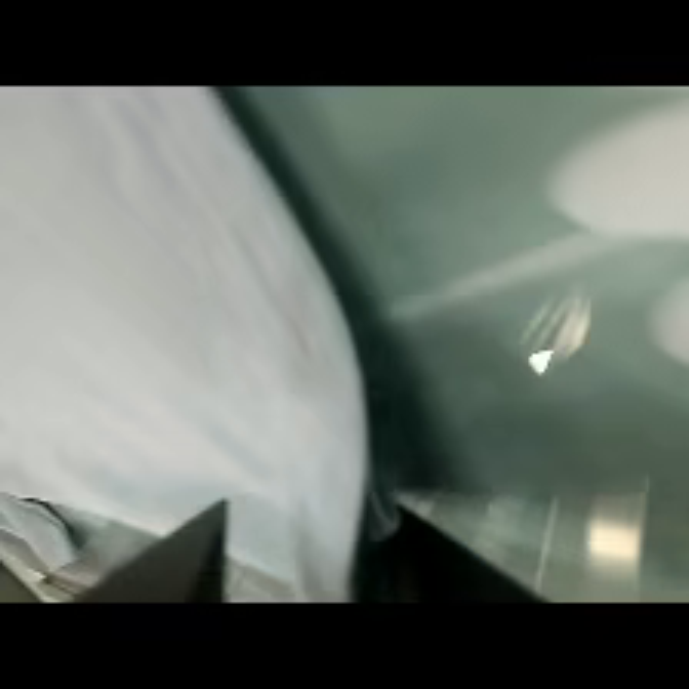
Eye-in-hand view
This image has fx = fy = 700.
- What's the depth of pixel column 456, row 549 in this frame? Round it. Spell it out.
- sixteen centimetres
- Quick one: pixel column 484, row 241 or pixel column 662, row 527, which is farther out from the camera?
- pixel column 662, row 527
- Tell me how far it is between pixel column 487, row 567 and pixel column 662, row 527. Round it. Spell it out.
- four centimetres
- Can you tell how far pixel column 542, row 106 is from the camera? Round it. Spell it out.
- ten centimetres
